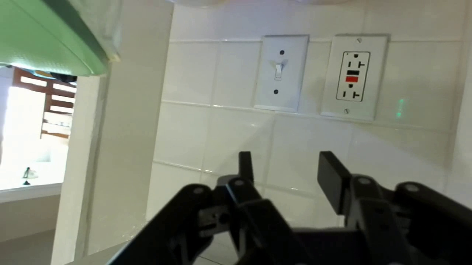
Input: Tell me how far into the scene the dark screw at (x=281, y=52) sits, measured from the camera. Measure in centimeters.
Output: 40.9 cm.
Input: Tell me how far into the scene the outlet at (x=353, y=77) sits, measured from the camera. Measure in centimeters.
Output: 36.6 cm.
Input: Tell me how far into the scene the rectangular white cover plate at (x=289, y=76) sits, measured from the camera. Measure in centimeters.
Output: 40.2 cm.
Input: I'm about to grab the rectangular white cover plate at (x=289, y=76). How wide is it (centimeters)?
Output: 6.7 cm.
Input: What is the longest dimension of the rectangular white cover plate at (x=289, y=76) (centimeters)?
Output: 11.5 cm.
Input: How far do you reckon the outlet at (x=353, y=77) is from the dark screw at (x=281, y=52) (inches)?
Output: 4.3 in.
